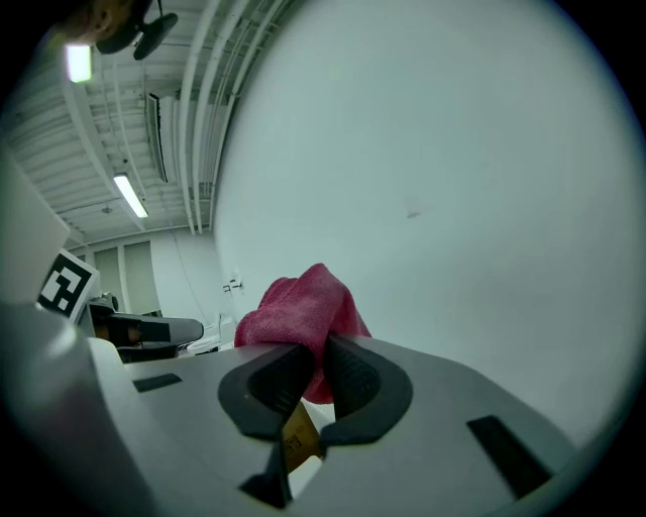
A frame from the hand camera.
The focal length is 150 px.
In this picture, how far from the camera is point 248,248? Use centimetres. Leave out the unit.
111.8
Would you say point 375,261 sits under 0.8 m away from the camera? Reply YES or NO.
YES
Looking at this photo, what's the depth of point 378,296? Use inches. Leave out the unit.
14.7
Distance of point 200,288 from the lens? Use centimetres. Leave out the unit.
279.0
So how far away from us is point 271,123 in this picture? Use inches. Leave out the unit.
24.0
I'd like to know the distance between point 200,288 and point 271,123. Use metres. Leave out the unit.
3.527
